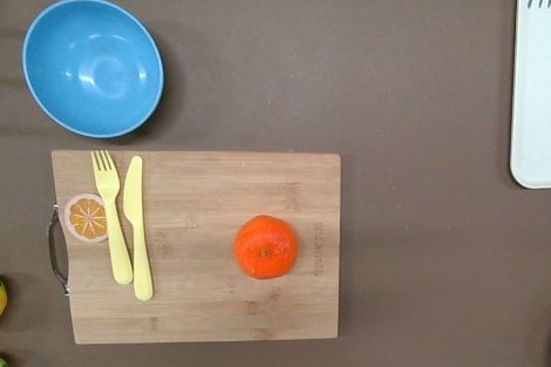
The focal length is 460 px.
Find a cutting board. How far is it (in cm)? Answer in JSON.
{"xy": [209, 298], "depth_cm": 56.8}
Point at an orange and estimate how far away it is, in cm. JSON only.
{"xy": [267, 246], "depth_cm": 50.2}
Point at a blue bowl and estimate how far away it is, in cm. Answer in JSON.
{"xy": [92, 66], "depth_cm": 49.2}
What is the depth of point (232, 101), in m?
0.531
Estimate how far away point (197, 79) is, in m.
0.522
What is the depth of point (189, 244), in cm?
55.0
